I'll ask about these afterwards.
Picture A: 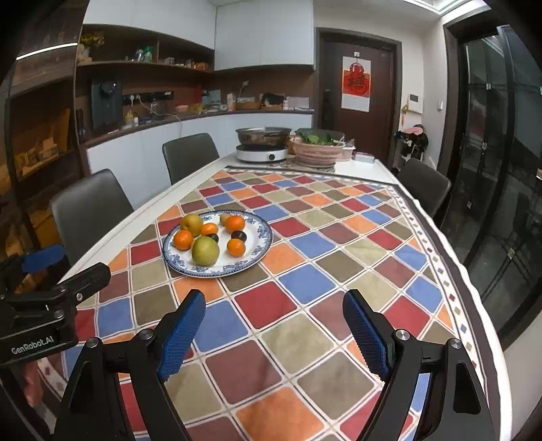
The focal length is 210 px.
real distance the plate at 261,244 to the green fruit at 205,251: 106 millimeters
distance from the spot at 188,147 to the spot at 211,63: 1533 millimeters
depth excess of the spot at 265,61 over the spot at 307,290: 1204 millimeters
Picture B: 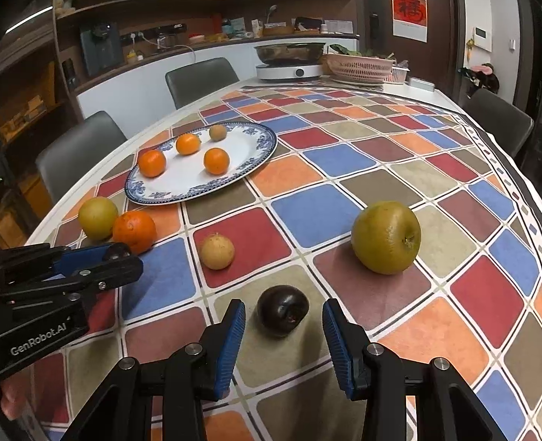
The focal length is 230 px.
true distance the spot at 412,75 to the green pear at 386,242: 2420 millimeters
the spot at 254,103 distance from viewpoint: 516 millimeters
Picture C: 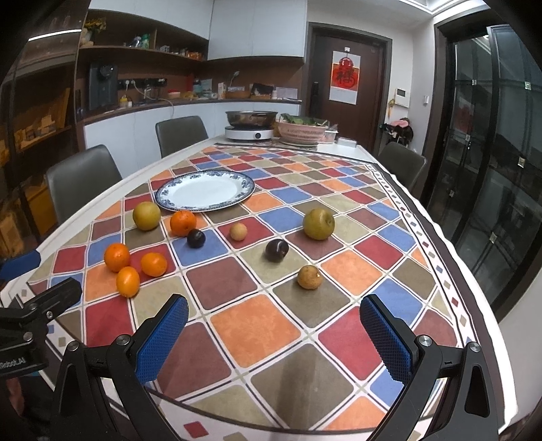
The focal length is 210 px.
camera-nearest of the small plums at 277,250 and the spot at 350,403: the spot at 350,403
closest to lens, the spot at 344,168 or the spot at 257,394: the spot at 257,394
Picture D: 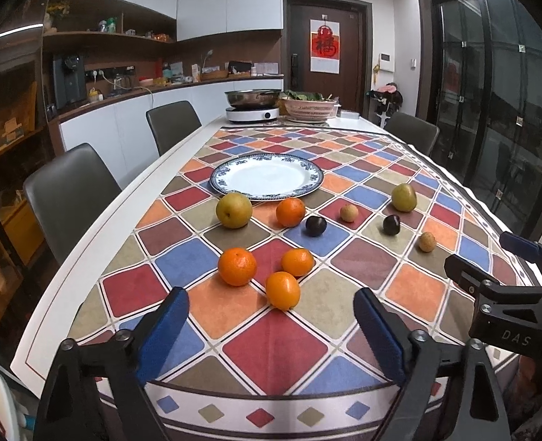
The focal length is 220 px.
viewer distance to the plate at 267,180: 426 millimeters
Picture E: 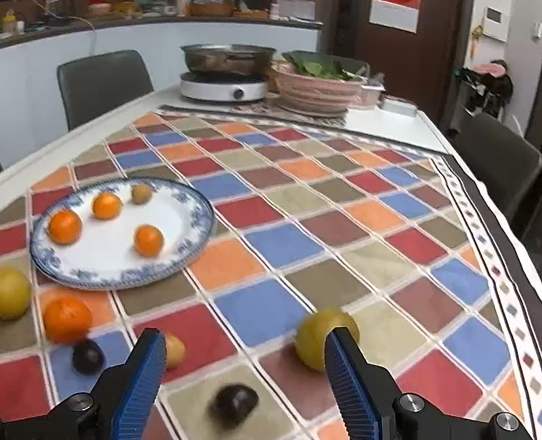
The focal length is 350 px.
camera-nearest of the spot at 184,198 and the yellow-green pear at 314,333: the yellow-green pear at 314,333
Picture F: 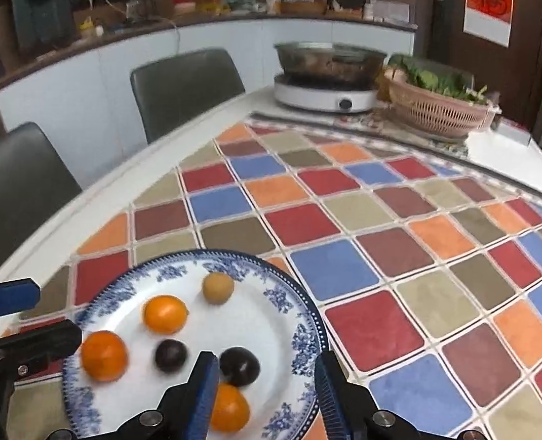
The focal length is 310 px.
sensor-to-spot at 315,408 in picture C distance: 125 millimeters
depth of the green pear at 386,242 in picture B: 125 millimeters
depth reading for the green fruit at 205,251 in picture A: 325 millimeters
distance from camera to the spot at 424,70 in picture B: 1512 millimeters
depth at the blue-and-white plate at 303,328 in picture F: 230 millimeters
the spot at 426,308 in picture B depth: 123 millimeters
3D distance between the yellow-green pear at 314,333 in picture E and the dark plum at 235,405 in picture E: 75 millimeters
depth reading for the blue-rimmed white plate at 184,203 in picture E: 422 millimeters
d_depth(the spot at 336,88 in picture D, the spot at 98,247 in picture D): 1906 millimeters
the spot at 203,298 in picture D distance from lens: 214 millimeters
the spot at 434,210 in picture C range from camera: 1543 millimeters
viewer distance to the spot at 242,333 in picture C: 184 millimeters
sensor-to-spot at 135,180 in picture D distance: 464 millimeters
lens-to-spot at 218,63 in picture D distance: 1873 millimeters
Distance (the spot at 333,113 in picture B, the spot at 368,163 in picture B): 197 millimeters
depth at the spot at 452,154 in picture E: 773 millimeters
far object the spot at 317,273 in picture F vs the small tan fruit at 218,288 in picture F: the spot at 317,273 in picture F
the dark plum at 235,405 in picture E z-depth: 198 millimeters
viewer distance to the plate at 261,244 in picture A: 384 millimeters
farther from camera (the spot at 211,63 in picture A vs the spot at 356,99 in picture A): the spot at 356,99 in picture A
